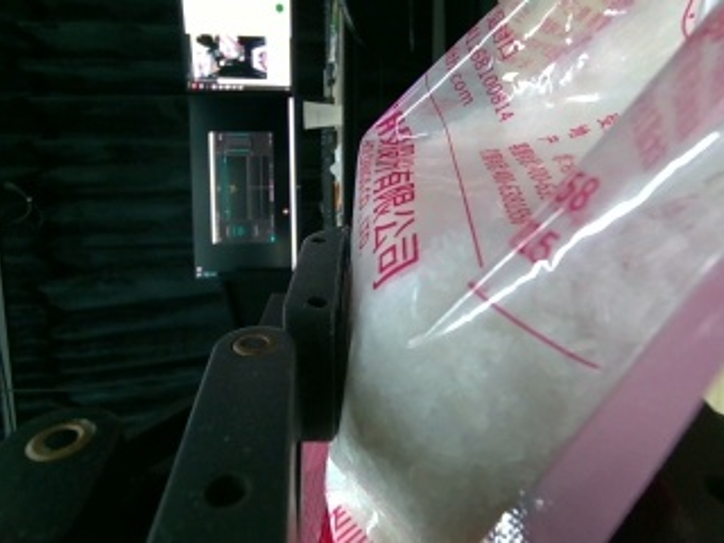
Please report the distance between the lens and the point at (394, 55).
4.0ft
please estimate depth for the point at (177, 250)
6.8ft
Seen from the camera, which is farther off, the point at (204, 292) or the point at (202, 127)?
The point at (204, 292)
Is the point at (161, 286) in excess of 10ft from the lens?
No
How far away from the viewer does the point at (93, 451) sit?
0.2ft
